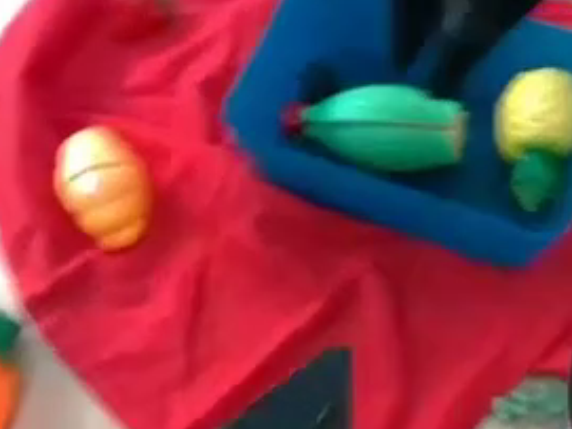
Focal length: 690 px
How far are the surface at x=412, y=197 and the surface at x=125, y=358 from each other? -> 18.1 cm
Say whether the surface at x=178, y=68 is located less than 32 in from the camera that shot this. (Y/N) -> Y
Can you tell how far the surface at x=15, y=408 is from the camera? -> 38.9 cm
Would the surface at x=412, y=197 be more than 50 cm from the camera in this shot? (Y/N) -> N
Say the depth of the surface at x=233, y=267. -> 39.9 cm
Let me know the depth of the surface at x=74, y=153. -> 40.7 cm
